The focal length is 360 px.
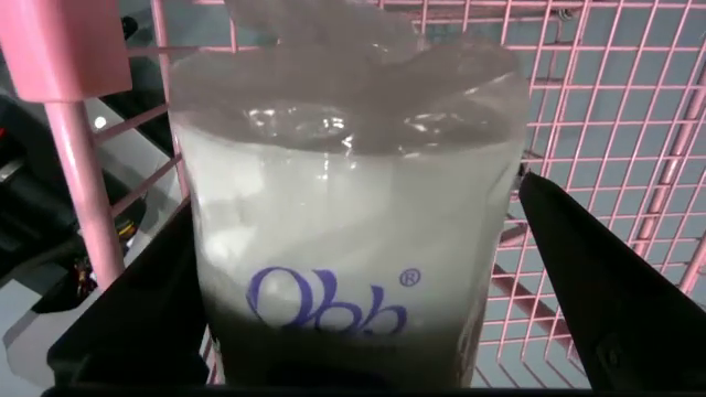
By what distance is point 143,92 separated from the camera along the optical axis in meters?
0.717

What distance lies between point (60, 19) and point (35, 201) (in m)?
0.691

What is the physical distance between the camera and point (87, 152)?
10.1cm

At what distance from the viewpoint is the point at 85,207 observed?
10.5 cm

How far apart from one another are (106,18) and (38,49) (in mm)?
24

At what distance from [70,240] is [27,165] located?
140 mm

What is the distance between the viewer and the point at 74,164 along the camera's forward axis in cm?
9.9

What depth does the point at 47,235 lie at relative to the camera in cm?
64.0

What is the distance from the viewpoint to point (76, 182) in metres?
0.102

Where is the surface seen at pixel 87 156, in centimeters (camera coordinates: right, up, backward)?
(-7.2, 1.3, -10.1)

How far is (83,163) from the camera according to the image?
10.0 cm

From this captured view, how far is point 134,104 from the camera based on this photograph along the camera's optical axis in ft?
2.089

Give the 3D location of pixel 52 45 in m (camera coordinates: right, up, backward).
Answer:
(-0.073, 0.038, -0.090)

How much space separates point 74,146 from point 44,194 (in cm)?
66.7

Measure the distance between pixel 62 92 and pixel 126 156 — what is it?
55.3cm

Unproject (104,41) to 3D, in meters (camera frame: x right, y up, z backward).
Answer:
(-0.070, 0.046, -0.105)

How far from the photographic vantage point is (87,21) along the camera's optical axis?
0.321 ft
